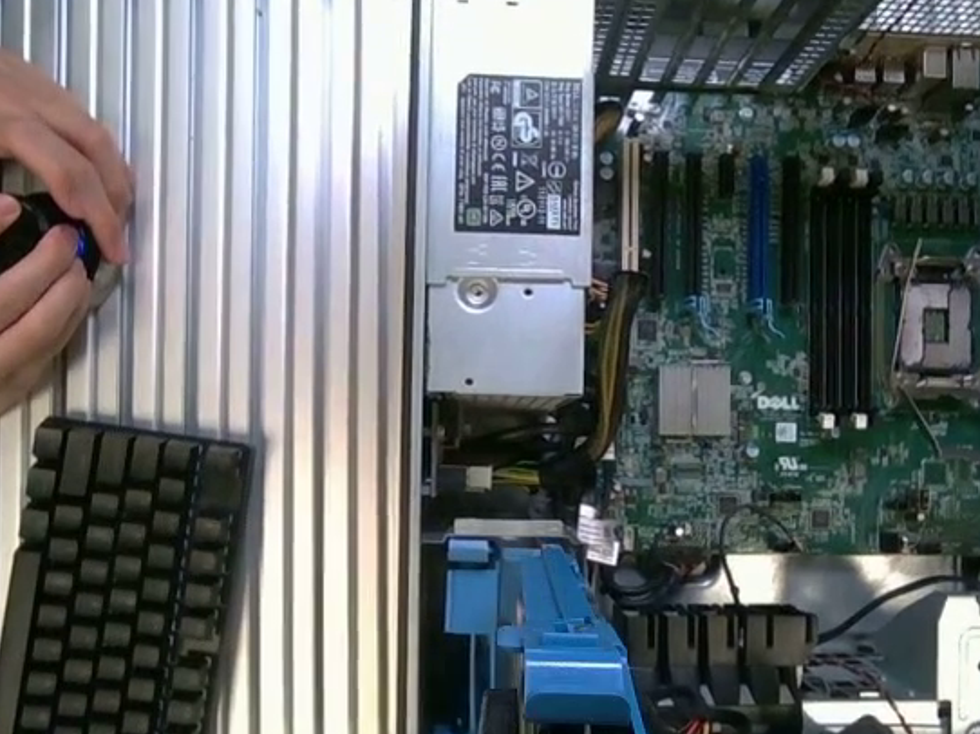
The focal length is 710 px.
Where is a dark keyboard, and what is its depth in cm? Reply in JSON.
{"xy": [132, 519], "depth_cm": 40.2}
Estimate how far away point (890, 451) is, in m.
0.432
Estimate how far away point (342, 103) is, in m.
0.444
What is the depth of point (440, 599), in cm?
29.7
